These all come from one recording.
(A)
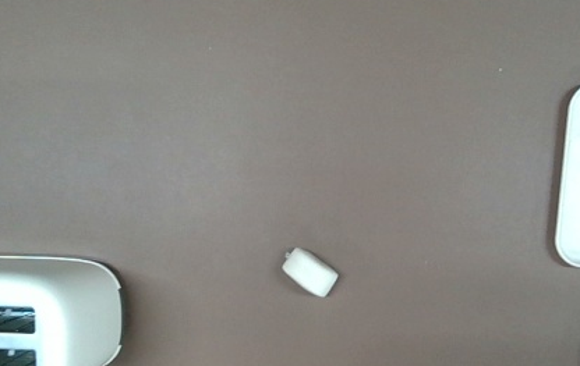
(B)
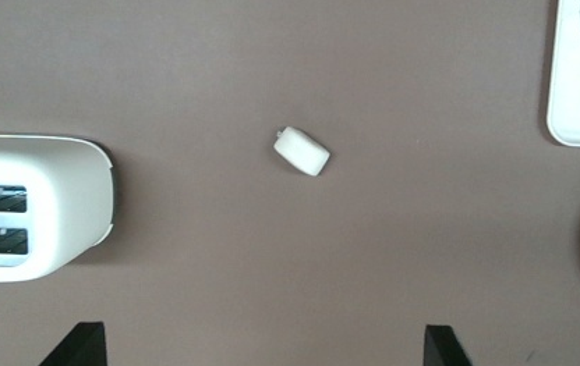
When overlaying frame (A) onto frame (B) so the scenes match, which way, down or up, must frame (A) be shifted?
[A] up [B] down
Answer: A
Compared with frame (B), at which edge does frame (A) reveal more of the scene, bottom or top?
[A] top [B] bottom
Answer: A
